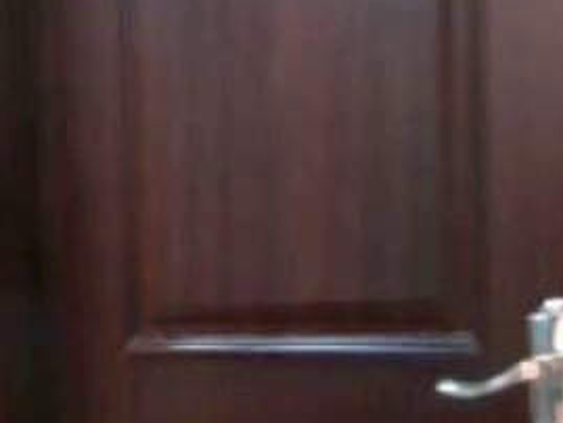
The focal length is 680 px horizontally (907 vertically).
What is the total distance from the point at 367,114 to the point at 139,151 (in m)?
0.294

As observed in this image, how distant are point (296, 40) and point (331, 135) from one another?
9.1 cm

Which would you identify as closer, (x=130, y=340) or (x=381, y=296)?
(x=381, y=296)

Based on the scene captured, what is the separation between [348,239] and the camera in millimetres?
743

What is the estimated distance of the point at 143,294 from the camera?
84.7 centimetres

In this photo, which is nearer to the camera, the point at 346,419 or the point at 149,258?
the point at 346,419

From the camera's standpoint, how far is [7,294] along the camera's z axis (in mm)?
838

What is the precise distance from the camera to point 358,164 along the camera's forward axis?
0.743 m

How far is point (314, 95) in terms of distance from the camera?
0.766m

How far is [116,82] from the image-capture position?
2.865 feet

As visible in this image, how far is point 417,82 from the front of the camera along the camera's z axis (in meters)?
0.719

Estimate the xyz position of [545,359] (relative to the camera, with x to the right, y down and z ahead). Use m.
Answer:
(0.250, 0.105, 0.640)

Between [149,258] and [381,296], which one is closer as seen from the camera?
[381,296]

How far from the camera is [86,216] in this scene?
88.3 centimetres

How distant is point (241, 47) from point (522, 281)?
36.9cm

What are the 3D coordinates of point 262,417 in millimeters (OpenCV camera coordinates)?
(-24, 180, 776)

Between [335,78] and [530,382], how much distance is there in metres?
0.313

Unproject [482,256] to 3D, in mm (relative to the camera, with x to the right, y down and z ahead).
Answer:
(200, 34, 683)

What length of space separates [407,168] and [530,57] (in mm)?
141

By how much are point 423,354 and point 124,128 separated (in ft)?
1.403

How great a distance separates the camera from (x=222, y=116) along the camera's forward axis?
0.812m
